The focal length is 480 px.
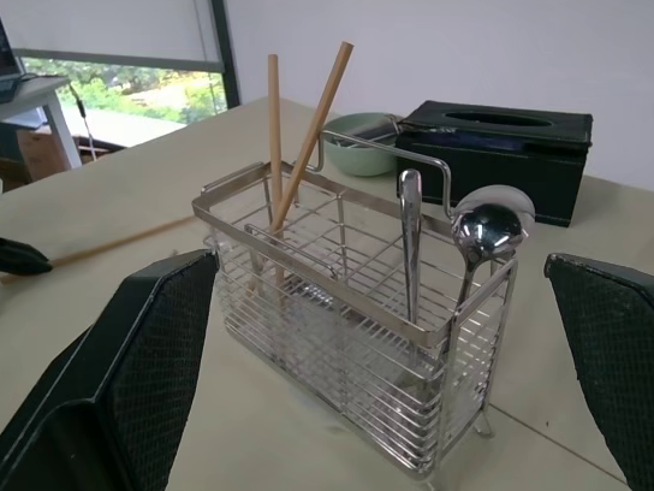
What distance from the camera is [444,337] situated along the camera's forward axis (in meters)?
0.226

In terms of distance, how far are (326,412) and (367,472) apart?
0.174 feet

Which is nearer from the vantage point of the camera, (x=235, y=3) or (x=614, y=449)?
(x=614, y=449)

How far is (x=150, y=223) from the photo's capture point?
0.588m

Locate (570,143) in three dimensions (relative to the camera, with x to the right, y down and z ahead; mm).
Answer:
(234, -98, 464)

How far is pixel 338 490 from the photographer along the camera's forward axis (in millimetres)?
299

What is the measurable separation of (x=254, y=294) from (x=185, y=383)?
26.8 centimetres

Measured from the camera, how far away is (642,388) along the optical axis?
0.240 feet

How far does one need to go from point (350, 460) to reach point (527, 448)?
115 millimetres

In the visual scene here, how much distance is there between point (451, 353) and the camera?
0.239 meters

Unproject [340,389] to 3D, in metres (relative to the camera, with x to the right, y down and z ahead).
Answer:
(0.009, 0.102, 0.341)

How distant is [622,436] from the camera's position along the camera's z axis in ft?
0.255

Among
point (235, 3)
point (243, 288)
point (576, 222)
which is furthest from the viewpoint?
point (235, 3)

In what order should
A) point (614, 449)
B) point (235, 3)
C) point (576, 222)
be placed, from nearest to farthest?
point (614, 449)
point (576, 222)
point (235, 3)

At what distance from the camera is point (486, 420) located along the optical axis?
0.331 meters

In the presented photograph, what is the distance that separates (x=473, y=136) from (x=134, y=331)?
494mm

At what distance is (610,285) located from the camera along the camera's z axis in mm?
82

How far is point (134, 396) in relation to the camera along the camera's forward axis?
0.205 ft

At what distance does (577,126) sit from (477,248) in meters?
0.331

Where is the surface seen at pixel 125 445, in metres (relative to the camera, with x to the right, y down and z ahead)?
(-0.026, 0.026, 0.061)

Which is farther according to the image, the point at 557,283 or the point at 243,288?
the point at 243,288

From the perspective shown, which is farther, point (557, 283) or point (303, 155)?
point (303, 155)
